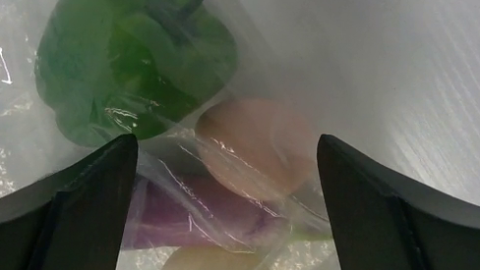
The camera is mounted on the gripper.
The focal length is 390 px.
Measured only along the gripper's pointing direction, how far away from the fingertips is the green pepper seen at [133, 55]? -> about 0.9 inches
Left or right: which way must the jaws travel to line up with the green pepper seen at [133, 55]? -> left
